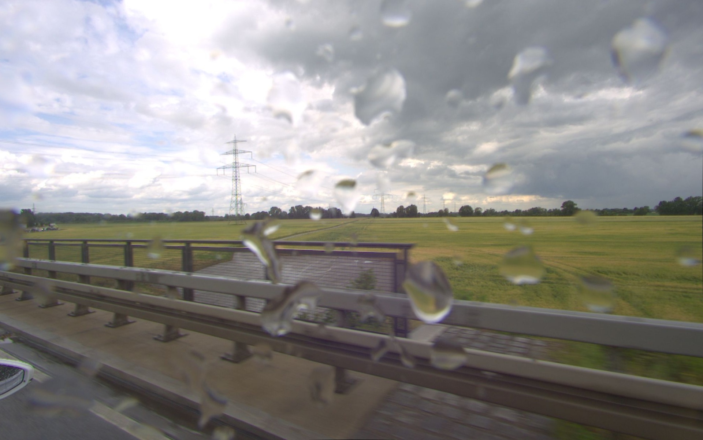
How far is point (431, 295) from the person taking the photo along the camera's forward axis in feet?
74.5

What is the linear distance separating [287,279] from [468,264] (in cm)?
3537

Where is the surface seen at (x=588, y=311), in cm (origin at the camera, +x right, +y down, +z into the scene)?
(1240, 427, 1881)

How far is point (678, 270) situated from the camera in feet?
104

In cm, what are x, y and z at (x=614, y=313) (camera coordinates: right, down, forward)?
(1366, 432, 1866)

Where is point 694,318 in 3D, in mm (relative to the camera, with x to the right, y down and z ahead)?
(16536, 4273, 17353)

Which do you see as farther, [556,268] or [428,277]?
[556,268]

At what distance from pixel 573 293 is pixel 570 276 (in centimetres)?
726

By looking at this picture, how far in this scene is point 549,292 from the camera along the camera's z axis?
75.7ft

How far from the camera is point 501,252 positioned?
49579 mm

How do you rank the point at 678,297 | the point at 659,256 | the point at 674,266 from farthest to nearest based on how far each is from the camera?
the point at 659,256 > the point at 674,266 > the point at 678,297

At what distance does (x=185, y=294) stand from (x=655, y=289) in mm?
29655

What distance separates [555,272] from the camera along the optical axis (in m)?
30.7

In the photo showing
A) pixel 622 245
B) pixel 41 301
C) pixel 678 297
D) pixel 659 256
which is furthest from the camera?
pixel 622 245

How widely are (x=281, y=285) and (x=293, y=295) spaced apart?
2532cm

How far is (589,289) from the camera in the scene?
24.0 m

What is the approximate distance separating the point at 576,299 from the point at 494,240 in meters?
51.7

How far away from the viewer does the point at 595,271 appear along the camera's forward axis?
32.4m

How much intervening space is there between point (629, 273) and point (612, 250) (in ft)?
67.5

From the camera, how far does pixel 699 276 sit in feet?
95.0

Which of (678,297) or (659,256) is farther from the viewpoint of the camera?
(659,256)

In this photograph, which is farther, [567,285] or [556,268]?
[556,268]

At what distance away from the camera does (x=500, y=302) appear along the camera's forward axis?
68.6 ft
